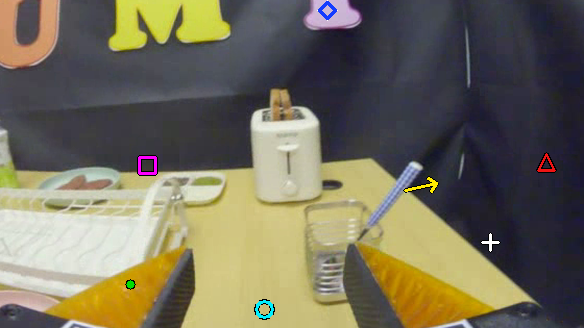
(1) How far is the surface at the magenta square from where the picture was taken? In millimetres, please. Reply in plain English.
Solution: The distance from the camera to the surface at the magenta square is 912 mm.
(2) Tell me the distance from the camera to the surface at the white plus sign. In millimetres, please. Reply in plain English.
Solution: Measured from the camera, the surface at the white plus sign is 913 mm away.
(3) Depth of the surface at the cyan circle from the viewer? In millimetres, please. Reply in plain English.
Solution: The surface at the cyan circle sits 348 mm from the camera.
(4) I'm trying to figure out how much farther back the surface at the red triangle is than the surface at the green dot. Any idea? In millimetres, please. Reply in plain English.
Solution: The range offset of the surface at the red triangle beyond the surface at the green dot is 561 mm.
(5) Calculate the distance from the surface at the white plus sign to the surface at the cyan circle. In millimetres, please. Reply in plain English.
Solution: As the crow flies, the surface at the white plus sign to the surface at the cyan circle is 878 mm.
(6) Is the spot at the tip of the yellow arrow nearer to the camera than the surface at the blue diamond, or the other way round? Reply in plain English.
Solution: For the surface at the blue diamond versus the spot at the tip of the yellow arrow, closer to the camera is the surface at the blue diamond.
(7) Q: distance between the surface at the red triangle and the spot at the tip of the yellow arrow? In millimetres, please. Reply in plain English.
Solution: In the real scene, the surface at the red triangle and the spot at the tip of the yellow arrow are separated by 429 mm, point to point.
